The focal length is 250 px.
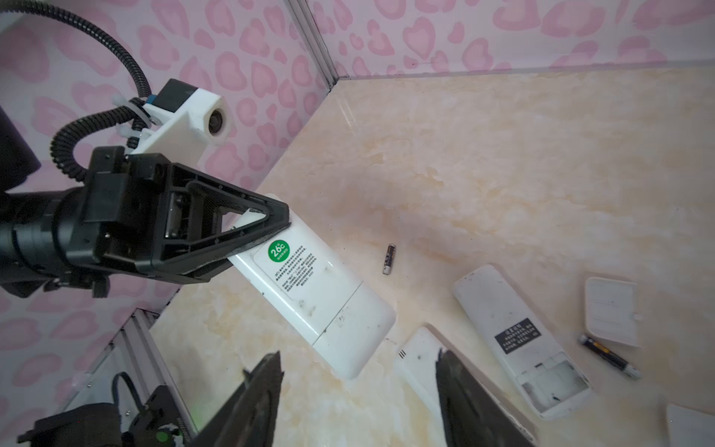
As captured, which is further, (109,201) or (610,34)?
(610,34)

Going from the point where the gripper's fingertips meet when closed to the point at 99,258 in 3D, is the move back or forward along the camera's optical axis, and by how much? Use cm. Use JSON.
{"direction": "forward", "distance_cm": 3.4}

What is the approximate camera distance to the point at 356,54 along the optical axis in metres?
0.644

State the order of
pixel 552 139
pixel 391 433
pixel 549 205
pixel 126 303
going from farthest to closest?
pixel 126 303 > pixel 552 139 > pixel 549 205 > pixel 391 433

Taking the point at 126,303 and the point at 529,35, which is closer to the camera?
the point at 529,35

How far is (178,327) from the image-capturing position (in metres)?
0.465

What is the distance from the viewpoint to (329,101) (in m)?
0.653

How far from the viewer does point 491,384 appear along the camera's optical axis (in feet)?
0.810

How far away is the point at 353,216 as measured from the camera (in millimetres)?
426

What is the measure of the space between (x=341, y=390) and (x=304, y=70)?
712 millimetres

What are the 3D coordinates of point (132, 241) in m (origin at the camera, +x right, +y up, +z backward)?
(-0.133, -0.010, -0.149)

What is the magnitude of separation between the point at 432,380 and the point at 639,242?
9.83 inches

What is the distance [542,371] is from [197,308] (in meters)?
0.526

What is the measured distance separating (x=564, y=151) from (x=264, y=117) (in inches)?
24.46

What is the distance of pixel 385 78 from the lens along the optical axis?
60.0 cm

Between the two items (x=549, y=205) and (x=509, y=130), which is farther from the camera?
(x=509, y=130)

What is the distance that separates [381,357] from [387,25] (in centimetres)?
60.0

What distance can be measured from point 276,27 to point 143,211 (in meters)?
0.630

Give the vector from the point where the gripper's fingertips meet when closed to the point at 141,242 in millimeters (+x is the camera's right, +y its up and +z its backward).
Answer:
(-128, 40, -57)

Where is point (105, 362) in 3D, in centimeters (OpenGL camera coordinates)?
(-49.7, -25.7, -49.6)

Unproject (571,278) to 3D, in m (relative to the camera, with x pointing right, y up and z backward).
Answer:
(0.228, -0.054, -0.263)

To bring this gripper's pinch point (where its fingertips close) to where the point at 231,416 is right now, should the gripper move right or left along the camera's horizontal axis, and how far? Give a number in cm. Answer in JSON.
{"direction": "left", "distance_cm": 3.1}

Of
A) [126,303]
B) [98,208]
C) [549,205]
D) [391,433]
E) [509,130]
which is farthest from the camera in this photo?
[126,303]

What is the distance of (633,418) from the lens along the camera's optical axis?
0.201m

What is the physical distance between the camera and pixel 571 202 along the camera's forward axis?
0.299m

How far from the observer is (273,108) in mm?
654

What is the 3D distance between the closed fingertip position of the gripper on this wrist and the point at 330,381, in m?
0.255
